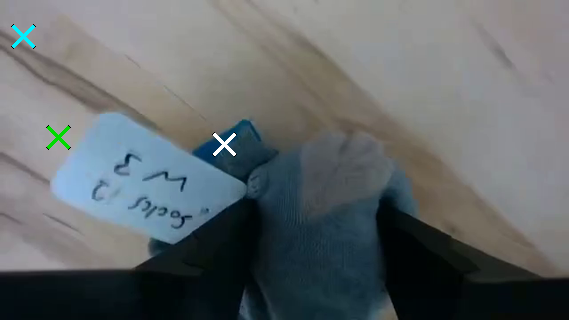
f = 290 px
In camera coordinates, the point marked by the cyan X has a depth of 97 mm.
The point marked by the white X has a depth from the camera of 101 mm.
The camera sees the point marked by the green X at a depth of 107 mm.
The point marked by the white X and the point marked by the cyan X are 77 mm apart.
